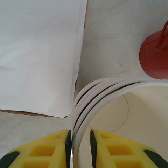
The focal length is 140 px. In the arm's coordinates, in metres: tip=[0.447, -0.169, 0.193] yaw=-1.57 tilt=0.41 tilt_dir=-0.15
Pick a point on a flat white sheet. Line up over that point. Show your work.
Flat white sheet: at (22, 52)
Going straight down, the gripper lands at: (81, 136)
Offset right in the image ≈ -0.074 m
Offset up in the image ≈ 0.075 m
Image right, in the arm's axes = (cos(yaw), sin(yaw)) = (cos(-1.57), sin(-1.57)) = (0.001, -1.000)
Image up, in the arm's axes = (-sin(yaw), cos(yaw)) = (1.000, 0.001)
Move = offset right * image right + offset up * image up = -0.074 * (0.001, -1.000) + 0.075 * (1.000, 0.001) = (0.075, 0.074) m
Goal = tip + move = (0.447, -0.169) + (0.075, 0.074) = (0.522, -0.095) m
Length of the move = sqrt(0.075^2 + 0.074^2) = 0.105 m
Lined up before moving (within 0.02 m)? 0.105 >= 0.02, so no
